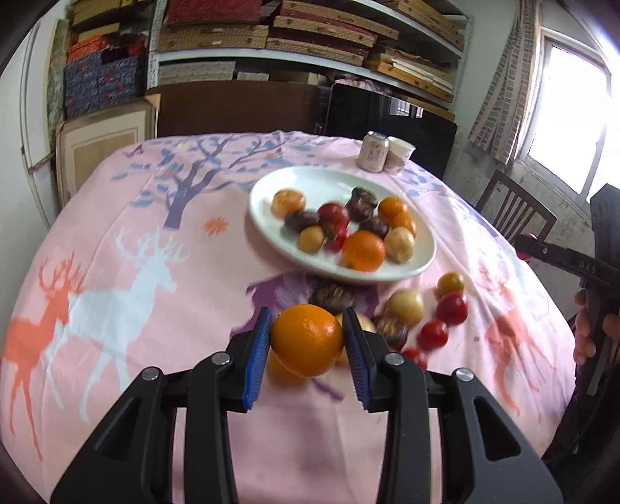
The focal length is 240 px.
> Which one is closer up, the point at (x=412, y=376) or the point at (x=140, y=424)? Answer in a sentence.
When the point at (x=412, y=376) and the point at (x=140, y=424) are compared by distance to the camera, the closer is the point at (x=140, y=424).
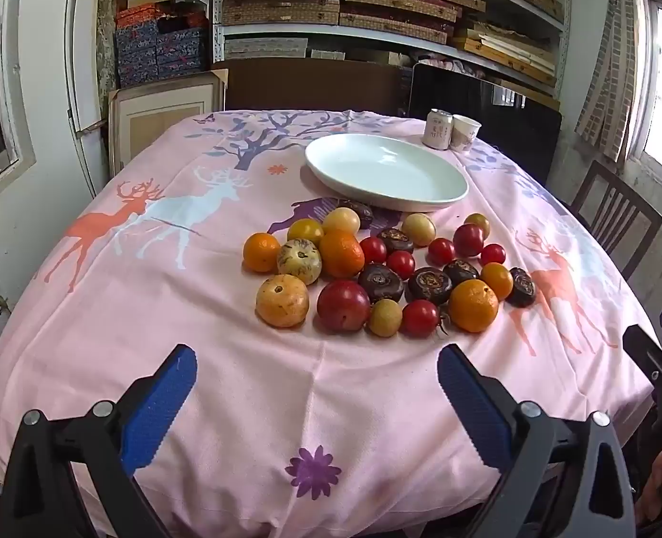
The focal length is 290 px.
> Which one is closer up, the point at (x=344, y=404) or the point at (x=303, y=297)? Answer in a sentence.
When the point at (x=344, y=404) and the point at (x=303, y=297) are compared by distance to the camera, the closer is the point at (x=344, y=404).
